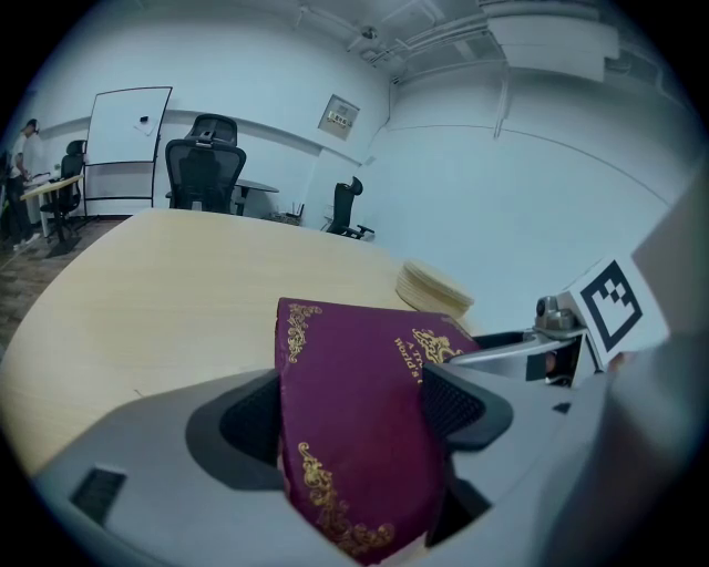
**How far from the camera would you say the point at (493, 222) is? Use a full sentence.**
The point at (493, 222) is at a depth of 1.05 meters.

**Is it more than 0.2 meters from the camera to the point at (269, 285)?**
yes

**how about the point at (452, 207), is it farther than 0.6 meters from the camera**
yes

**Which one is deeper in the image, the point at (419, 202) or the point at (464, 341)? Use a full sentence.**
Of the two, the point at (464, 341) and the point at (419, 202), the farther is the point at (419, 202).

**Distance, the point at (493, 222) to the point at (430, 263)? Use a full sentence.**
From the point at (493, 222) to the point at (430, 263) it is 0.67 meters.

